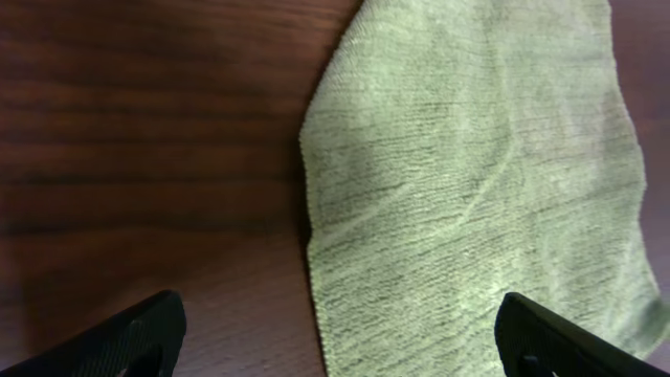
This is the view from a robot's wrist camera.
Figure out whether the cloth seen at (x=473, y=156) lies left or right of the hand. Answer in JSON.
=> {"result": "right"}
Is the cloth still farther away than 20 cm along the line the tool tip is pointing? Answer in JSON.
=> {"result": false}
